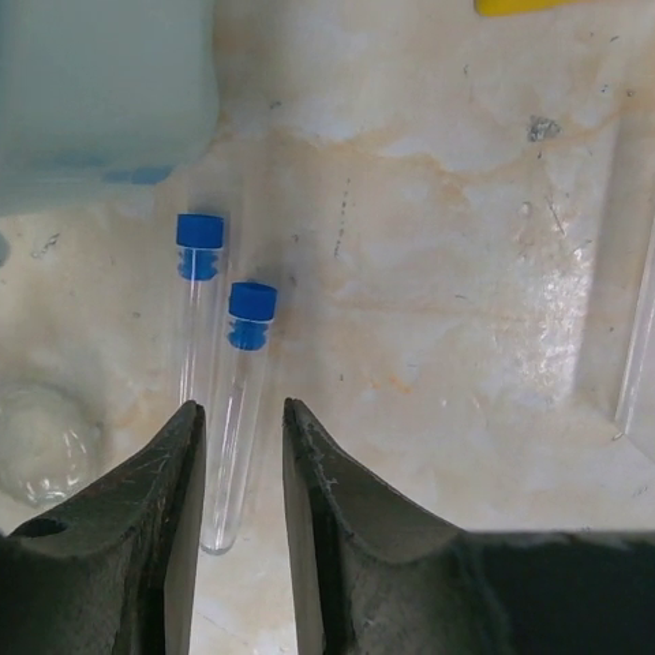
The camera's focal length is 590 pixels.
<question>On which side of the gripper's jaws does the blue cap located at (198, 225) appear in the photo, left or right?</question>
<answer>left</answer>
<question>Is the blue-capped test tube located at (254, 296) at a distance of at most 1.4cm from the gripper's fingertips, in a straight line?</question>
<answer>nope</answer>
